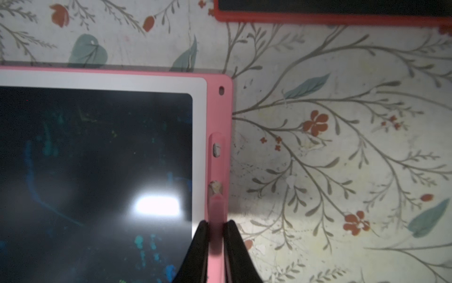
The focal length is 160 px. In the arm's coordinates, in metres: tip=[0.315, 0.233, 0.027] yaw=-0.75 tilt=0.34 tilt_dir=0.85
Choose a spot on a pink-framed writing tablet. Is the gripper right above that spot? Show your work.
Pink-framed writing tablet: pixel (98, 81)
Spot straight below the gripper: (220, 228)
Gap right in the picture ≈ -0.072 m
Gap up in the picture ≈ 0.082 m
Picture right, in the arm's axes = (cos(yaw), sin(yaw)) = (cos(-0.75), sin(-0.75)) = (0.732, -0.682)
Picture up, in the arm's axes = (-sin(yaw), cos(yaw)) = (0.682, 0.732)
Move = gap right × picture right + gap up × picture up = -0.072 × (0.732, -0.682) + 0.082 × (0.682, 0.732) = (0.003, 0.109) m
New position = tip + move = (0.315, 0.233) + (0.003, 0.109) = (0.318, 0.342) m
Distance to move = √(0.003² + 0.109²) = 0.109 m
Lined up (within 0.02 m)? 0.109 ≥ 0.02, so no
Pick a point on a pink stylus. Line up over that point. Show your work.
Pink stylus: pixel (216, 208)
Spot straight below the gripper: (220, 228)
Gap right in the picture ≈ -0.002 m
Gap up in the picture ≈ 0.011 m
Picture right, in the arm's axes = (cos(yaw), sin(yaw)) = (cos(-0.75), sin(-0.75)) = (0.732, -0.682)
Picture up, in the arm's axes = (-sin(yaw), cos(yaw)) = (0.682, 0.732)
Move = gap right × picture right + gap up × picture up = -0.002 × (0.732, -0.682) + 0.011 × (0.682, 0.732) = (0.006, 0.009) m
New position = tip + move = (0.315, 0.233) + (0.006, 0.009) = (0.321, 0.242) m
Distance to move = √(0.006² + 0.009²) = 0.011 m
Lined up before the move (within 0.02 m)? 0.011 < 0.02, so yes
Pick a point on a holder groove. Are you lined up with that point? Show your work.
Holder groove: pixel (216, 156)
Spot straight below the gripper: (220, 228)
Gap right in the picture ≈ -0.002 m
Gap up in the picture ≈ 0.039 m
Picture right, in the arm's axes = (cos(yaw), sin(yaw)) = (cos(-0.75), sin(-0.75)) = (0.732, -0.682)
Picture up, in the arm's axes = (-sin(yaw), cos(yaw)) = (0.682, 0.732)
Move = gap right × picture right + gap up × picture up = -0.002 × (0.732, -0.682) + 0.039 × (0.682, 0.732) = (0.025, 0.030) m
New position = tip + move = (0.315, 0.233) + (0.025, 0.030) = (0.340, 0.263) m
Distance to move = √(0.025² + 0.030²) = 0.039 m
Lined up (within 0.02 m)? 0.039 ≥ 0.02, so no
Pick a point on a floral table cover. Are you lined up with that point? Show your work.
Floral table cover: pixel (342, 147)
Spot straight below the gripper: (220, 228)
Gap right in the picture ≈ 0.080 m
Gap up in the picture ≈ 0.045 m
Picture right, in the arm's axes = (cos(yaw), sin(yaw)) = (cos(-0.75), sin(-0.75)) = (0.732, -0.682)
Picture up, in the arm's axes = (-sin(yaw), cos(yaw)) = (0.682, 0.732)
Move = gap right × picture right + gap up × picture up = 0.080 × (0.732, -0.682) + 0.045 × (0.682, 0.732) = (0.089, -0.022) m
New position = tip + move = (0.315, 0.233) + (0.089, -0.022) = (0.404, 0.211) m
Distance to move = √(0.089² + (-0.022)²) = 0.092 m
Lined up (within 0.02 m)? 0.092 ≥ 0.02, so no
